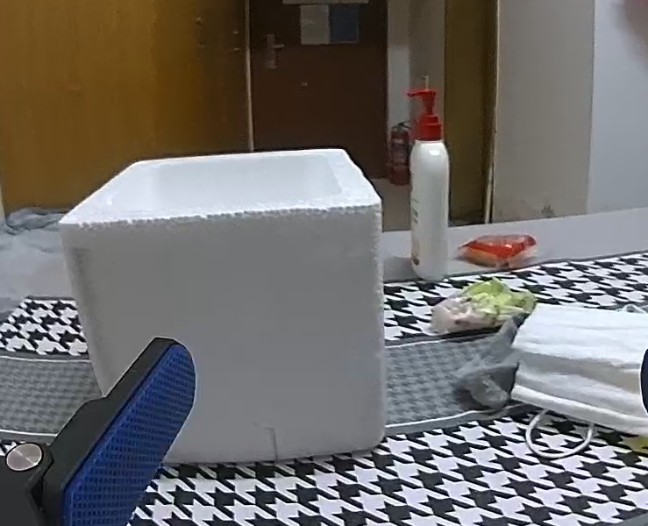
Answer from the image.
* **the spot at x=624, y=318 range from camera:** 34 cm
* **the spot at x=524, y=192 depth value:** 200 cm
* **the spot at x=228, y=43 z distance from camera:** 288 cm
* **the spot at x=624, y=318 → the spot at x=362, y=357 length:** 20 cm
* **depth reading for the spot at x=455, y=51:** 280 cm
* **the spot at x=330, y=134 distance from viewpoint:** 406 cm
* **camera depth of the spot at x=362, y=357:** 30 cm
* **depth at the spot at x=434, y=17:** 299 cm
